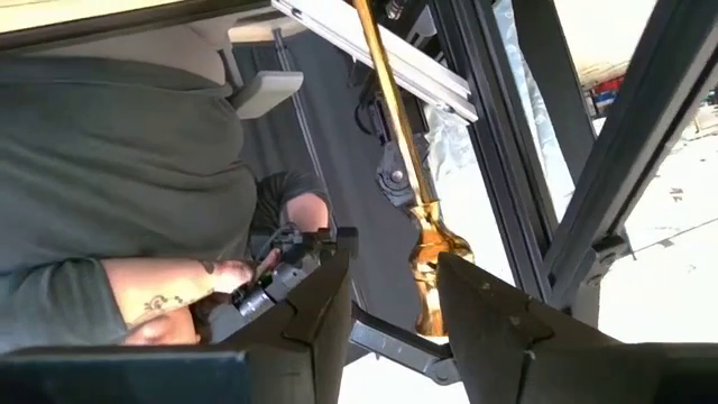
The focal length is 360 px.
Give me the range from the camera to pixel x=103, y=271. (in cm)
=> The camera is 45.9 centimetres from pixel x=103, y=271.
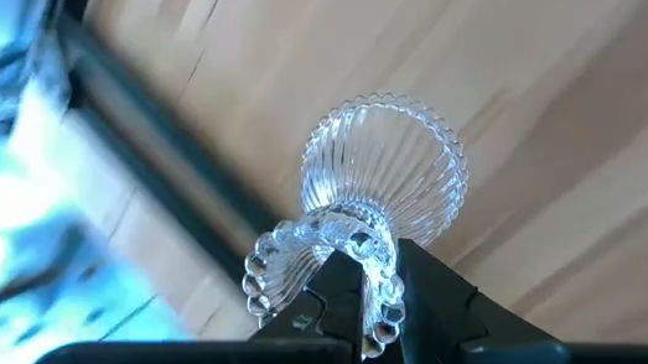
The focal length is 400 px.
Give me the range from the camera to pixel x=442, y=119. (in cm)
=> The camera is 24.8 centimetres from pixel x=442, y=119.
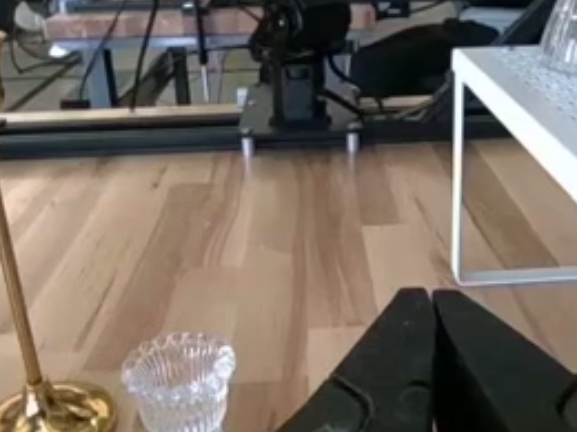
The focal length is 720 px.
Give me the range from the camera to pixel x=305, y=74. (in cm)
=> The camera is 76.2 centimetres from pixel x=305, y=74.
